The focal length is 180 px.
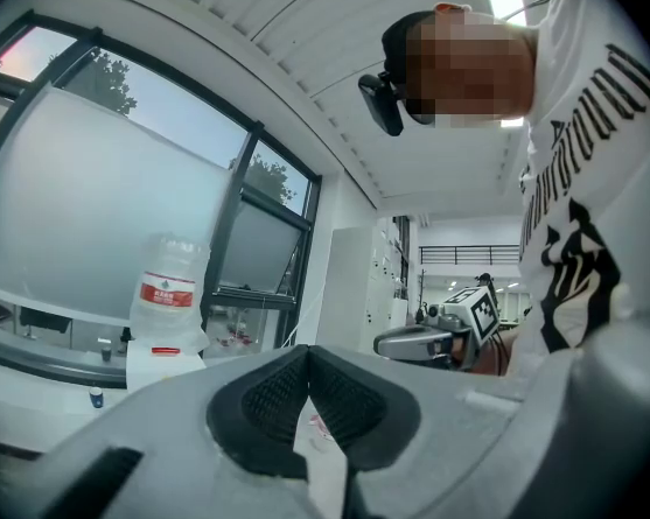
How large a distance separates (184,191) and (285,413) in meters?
1.38

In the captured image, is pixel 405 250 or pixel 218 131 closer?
pixel 218 131

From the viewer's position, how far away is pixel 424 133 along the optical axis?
1.54 meters

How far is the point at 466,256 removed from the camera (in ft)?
21.21

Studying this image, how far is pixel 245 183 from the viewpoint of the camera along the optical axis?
4.089ft

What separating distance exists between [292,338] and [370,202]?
2.30 meters

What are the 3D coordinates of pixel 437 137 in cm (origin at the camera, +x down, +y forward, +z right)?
(-131.5, 154.1, 124.1)

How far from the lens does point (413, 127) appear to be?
59.40 inches

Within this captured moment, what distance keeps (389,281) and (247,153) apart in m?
1.83

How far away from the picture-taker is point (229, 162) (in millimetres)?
1201

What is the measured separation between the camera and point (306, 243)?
1868 millimetres

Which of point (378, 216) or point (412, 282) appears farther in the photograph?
point (412, 282)

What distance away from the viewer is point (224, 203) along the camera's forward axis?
1.14m

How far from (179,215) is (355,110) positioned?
5.970 ft

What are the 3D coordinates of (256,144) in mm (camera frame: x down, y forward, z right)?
(-1018, 1304, -581)

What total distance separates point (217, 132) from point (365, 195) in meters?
2.09

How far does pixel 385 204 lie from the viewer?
9.484 ft

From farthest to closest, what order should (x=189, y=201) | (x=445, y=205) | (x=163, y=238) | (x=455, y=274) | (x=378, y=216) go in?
1. (x=455, y=274)
2. (x=378, y=216)
3. (x=445, y=205)
4. (x=189, y=201)
5. (x=163, y=238)

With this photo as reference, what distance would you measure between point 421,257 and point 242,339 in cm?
791.6

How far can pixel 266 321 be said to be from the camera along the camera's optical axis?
1.85 meters

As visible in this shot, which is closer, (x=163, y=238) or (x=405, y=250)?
(x=163, y=238)

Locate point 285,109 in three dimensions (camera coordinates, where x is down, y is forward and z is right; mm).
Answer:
(-1317, 1232, -314)

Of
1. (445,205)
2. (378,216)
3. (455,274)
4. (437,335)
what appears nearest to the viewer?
(437,335)
